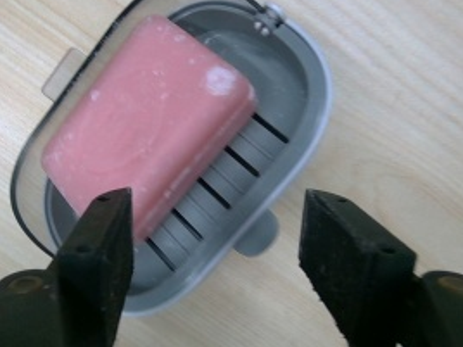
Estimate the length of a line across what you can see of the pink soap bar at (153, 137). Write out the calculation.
Physical span ≈ 5.2 cm
Edges: (90, 89), (199, 173)
Span in the image = √((199 - 90)² + (173 - 89)²) = 138 px
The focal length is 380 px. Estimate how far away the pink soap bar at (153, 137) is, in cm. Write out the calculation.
Depth = focal length × physical span / span in the image = 380 × 5.2 / 138 = 14.3 cm
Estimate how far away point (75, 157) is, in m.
0.141
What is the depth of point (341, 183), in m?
0.187
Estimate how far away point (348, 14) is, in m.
0.174
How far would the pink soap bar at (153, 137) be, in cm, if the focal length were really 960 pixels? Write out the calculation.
Depth = focal length × physical span / span in the image = 960 × 5.2 / 138 = 36.2 cm
